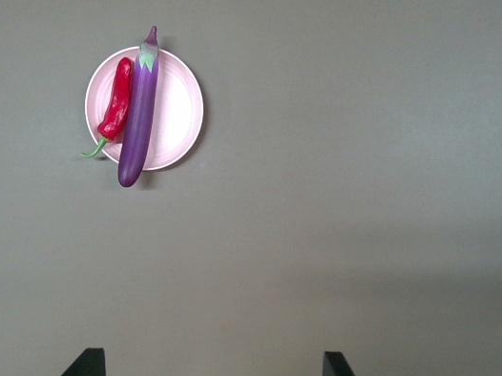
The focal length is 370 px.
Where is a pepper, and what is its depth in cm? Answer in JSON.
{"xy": [116, 110], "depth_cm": 59.1}
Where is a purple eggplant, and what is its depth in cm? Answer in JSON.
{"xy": [137, 128], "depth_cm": 58.1}
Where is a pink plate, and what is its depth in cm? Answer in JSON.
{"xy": [178, 105], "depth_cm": 62.3}
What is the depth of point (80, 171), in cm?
65.4
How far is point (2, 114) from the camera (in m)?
0.64
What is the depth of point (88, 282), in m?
0.68
